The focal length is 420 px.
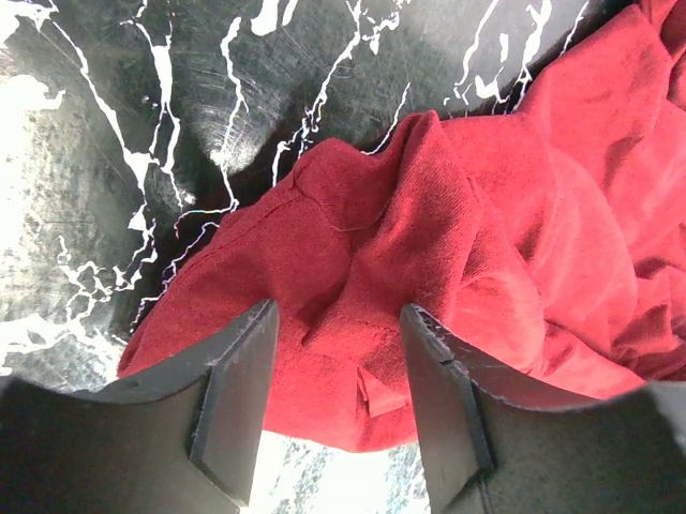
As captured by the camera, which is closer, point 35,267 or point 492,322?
point 35,267

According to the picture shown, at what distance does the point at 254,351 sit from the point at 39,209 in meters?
0.084

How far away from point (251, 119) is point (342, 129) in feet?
0.126

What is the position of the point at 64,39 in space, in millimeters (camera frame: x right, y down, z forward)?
(-81, -64, 120)

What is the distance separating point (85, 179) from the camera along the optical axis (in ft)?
0.438

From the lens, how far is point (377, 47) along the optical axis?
0.549ft

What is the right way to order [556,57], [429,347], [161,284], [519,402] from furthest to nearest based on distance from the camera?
[556,57] > [161,284] > [429,347] > [519,402]

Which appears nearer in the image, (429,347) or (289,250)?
(429,347)

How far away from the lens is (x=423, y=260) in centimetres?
13.4

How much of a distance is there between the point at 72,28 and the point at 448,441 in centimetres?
14.9

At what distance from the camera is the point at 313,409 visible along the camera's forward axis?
6.77 inches

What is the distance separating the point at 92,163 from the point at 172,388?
0.095 m

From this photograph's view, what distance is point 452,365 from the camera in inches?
3.57

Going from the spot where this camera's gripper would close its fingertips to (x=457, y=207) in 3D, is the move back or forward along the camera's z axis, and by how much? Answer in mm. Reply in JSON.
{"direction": "back", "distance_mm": 19}

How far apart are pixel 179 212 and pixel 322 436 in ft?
0.376

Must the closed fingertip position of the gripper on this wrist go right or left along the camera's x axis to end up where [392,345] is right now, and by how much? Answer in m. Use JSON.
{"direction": "right", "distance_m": 0.019}

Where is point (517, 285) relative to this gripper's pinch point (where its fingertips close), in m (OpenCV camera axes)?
(0.067, -0.010, 0.007)

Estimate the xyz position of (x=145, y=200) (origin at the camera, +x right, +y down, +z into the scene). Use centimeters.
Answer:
(-6.9, -2.1, 14.4)

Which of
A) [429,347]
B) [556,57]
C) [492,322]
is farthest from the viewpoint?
[556,57]

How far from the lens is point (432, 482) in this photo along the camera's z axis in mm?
103

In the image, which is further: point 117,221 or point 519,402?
point 117,221

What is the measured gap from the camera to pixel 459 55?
0.187 meters

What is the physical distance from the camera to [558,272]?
0.240 metres

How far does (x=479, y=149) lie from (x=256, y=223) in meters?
0.102

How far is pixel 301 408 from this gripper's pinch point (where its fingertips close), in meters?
0.049

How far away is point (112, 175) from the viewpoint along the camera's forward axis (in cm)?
13.7

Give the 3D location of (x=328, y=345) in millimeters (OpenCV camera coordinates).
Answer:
(-6, 30, 147)
